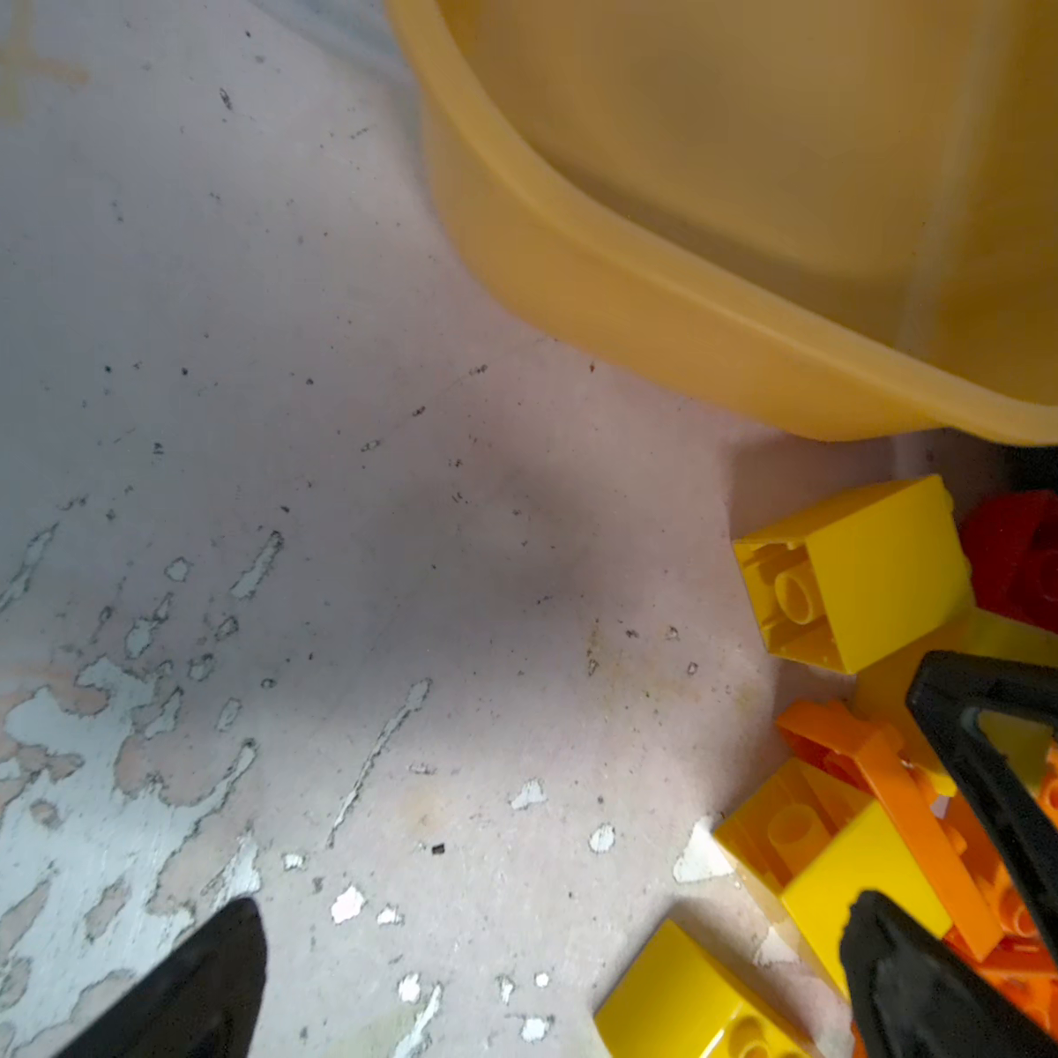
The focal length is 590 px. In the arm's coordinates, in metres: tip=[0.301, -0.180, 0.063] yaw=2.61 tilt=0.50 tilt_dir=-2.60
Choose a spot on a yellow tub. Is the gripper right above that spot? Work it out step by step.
Yellow tub: at (876, 218)
Going straight down, the gripper lands at: (490, 786)
Error right in the picture: about 0.107 m
Error up in the picture: about 0.140 m
Picture right, in the arm's axes = (cos(yaw), sin(yaw)) = (cos(2.61), sin(2.61)) = (-0.862, 0.507)
Picture up, in the arm's axes = (-sin(yaw), cos(yaw)) = (-0.507, -0.862)
Move = error right * picture right + error up * picture up = 0.107 * (-0.862, 0.507) + 0.140 * (-0.507, -0.862) = (-0.163, -0.066) m
Goal = tip + move = (0.301, -0.180) + (-0.163, -0.066) = (0.138, -0.246) m
Length of the move = sqrt((-0.163)^2 + (-0.066)^2) = 0.176 m
Lined up (within 0.02 m)? 0.176 >= 0.02, so no
